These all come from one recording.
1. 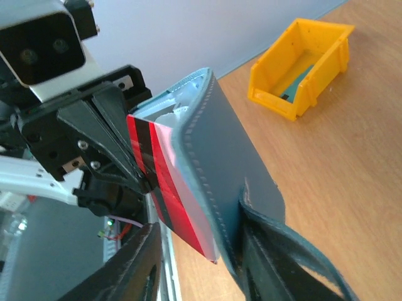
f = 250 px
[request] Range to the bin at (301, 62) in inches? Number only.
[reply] 20.6
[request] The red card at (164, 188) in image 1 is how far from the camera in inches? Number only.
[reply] 5.2
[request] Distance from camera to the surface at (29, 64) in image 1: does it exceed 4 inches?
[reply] yes
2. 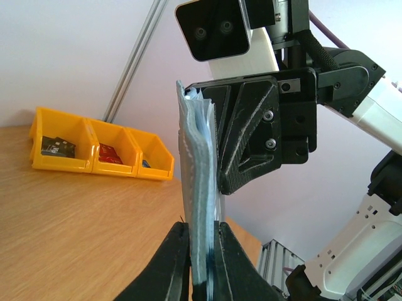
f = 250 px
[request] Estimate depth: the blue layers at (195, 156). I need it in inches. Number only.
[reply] 3.0
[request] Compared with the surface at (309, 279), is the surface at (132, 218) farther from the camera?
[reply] yes
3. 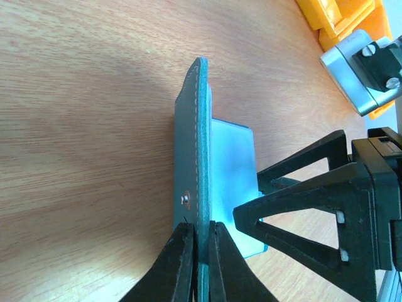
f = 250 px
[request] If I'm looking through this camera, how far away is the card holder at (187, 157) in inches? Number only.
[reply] 4.4
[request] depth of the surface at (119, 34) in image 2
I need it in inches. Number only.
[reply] 28.9
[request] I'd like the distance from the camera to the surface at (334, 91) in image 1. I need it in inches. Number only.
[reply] 18.0
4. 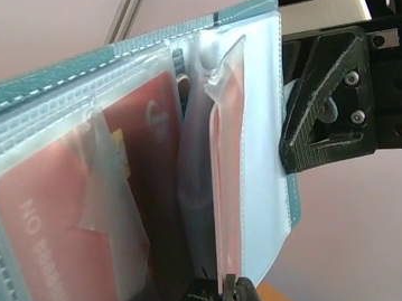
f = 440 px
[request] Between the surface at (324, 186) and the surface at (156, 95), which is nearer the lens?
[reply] surface at (156, 95)
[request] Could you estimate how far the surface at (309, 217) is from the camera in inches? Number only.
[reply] 32.1
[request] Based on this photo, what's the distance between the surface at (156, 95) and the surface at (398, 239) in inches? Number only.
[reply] 30.3
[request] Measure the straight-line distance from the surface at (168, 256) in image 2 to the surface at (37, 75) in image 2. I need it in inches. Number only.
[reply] 27.0
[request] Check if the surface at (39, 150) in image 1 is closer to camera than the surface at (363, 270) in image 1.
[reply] yes
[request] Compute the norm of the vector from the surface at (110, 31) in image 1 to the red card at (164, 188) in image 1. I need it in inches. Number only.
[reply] 21.4
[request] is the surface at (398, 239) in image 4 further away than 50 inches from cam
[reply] no
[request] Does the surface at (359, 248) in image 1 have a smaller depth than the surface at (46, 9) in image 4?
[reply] yes
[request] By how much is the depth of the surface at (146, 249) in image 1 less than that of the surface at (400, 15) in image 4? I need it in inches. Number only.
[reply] 5.6
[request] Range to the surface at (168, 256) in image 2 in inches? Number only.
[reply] 2.6
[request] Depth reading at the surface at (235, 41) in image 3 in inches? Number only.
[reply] 8.9
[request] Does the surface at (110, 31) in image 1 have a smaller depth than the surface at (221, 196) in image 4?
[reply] no
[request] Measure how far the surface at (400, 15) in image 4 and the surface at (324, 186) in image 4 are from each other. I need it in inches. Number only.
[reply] 23.8
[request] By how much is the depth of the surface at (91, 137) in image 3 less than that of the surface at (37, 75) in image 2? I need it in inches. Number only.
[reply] 18.6
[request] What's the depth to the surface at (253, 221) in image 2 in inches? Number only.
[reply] 32.0
